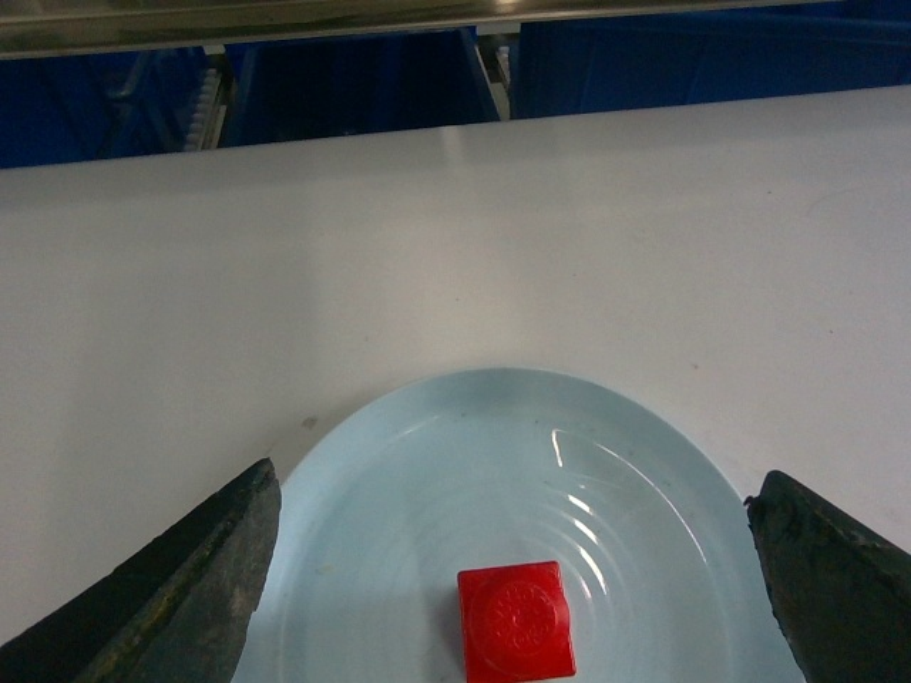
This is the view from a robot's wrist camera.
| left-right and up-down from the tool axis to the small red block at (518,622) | Right: 5 mm, down: 66 mm. |
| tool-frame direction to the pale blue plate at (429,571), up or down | Down. |
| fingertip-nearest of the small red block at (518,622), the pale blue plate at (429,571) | The small red block. |
